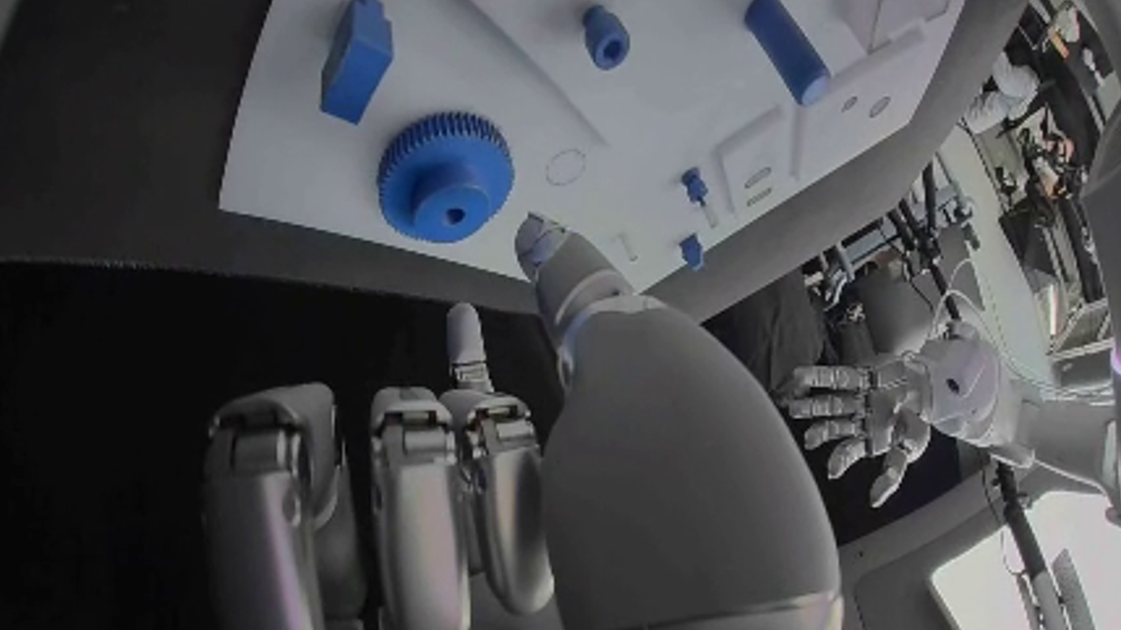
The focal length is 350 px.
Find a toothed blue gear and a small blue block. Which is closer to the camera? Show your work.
Toothed blue gear: at (440, 176), depth ≈ 12.5 cm
Small blue block: at (356, 56), depth ≈ 6.6 cm
Compare the depths: 6.6 < 12.5
Answer: small blue block
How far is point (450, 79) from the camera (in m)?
0.106
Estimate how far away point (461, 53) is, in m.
0.099
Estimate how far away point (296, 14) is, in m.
0.062
